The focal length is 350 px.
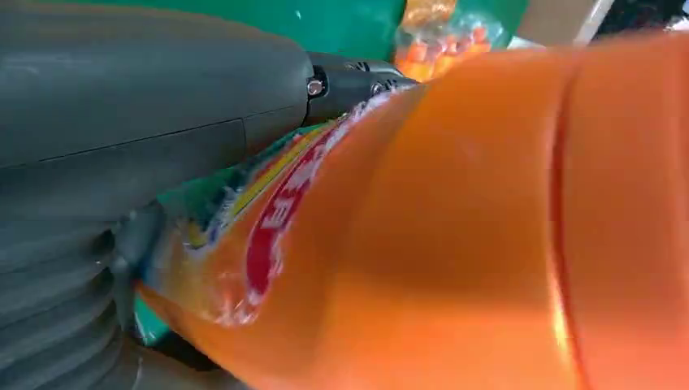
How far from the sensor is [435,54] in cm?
47.5
